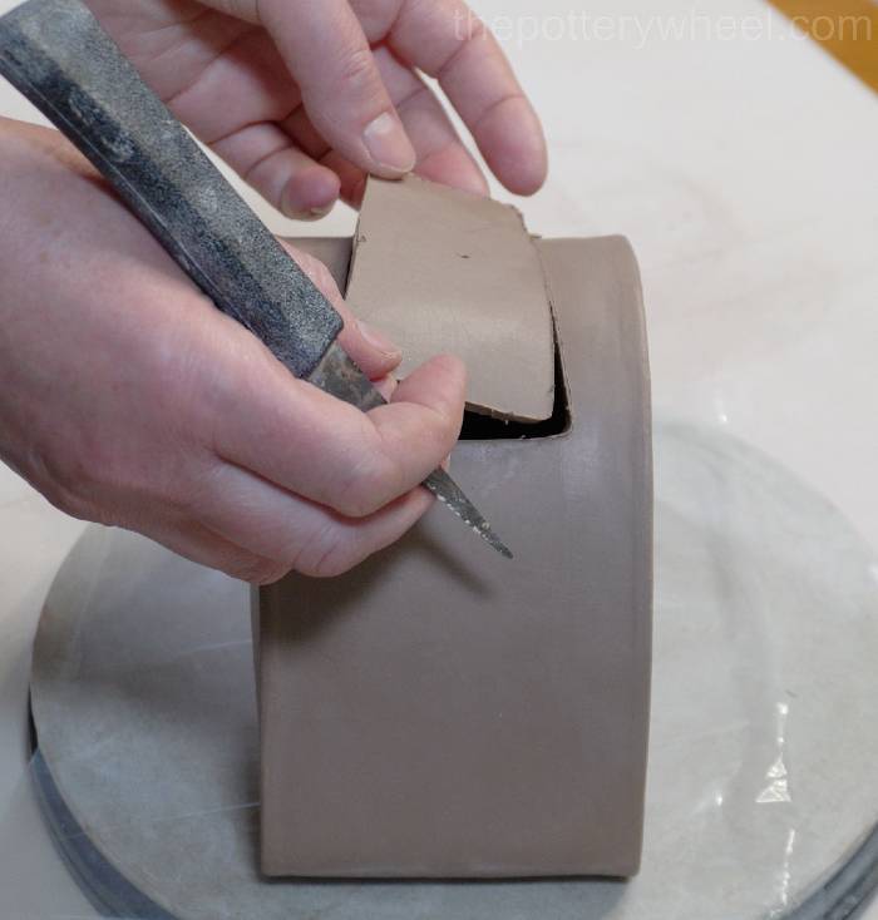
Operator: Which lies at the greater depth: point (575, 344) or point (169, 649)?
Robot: point (169, 649)
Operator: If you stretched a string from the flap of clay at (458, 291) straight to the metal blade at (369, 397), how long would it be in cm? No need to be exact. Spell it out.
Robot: five centimetres
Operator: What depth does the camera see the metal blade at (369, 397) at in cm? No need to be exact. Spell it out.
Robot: forty-five centimetres
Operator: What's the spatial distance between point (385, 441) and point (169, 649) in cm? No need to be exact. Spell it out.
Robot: seventeen centimetres
